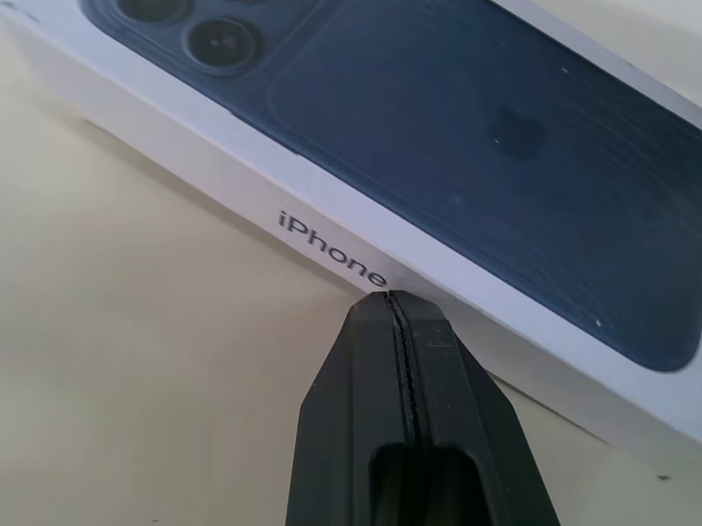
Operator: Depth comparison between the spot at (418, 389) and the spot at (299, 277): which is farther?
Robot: spot at (299, 277)
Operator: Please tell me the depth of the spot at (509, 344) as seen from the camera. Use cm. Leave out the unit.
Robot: 8.8
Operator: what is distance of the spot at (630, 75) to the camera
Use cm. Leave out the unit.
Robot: 11.2
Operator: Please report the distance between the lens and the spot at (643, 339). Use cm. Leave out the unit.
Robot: 8.7
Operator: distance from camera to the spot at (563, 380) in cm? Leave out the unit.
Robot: 8.9
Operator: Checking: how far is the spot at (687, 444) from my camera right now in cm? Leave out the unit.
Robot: 8.5
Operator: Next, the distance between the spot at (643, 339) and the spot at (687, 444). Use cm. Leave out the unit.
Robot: 2.1
